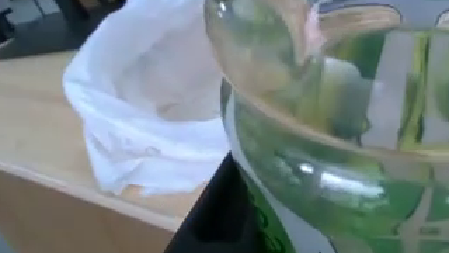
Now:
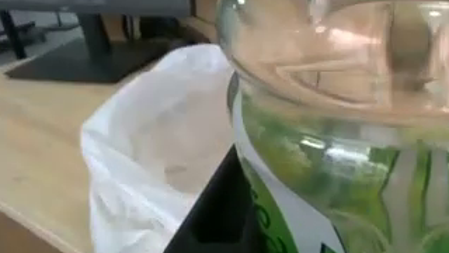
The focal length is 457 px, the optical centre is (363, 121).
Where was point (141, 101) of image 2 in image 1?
[115, 43]
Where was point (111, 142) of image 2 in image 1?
[95, 86]
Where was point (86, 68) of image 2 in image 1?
[67, 37]
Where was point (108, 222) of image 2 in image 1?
[107, 157]
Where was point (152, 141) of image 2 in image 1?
[136, 81]
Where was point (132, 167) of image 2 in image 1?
[121, 107]
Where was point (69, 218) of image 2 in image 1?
[74, 166]
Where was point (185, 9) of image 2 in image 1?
out of view
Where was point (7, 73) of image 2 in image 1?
out of view
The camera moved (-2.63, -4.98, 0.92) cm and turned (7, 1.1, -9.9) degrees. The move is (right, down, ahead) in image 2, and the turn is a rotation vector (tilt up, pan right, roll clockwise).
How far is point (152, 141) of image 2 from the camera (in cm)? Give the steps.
Match in image 1: (136, 81)
Lens distortion: small
With the camera's turn undone = (136, 81) rotated by (-7, -1.1, 9.9) degrees = (132, 97)
Disparity in y = 97 − 141 = -44 px
Pixels from centre = 97 − 121 = -24 px
Depth = (focal length × move down − pixels from centre × move ahead) / disparity = (457 × (-4.98) − (-24) × 0.92) / (-44) = (-2275.86 − (-22.08)) / (-44) = -2253.78 / (-44) = 51.2 cm
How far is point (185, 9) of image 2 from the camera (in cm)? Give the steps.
Match in image 1: out of view, so can't triangulate
Estimated depth ≈ 76.0 cm
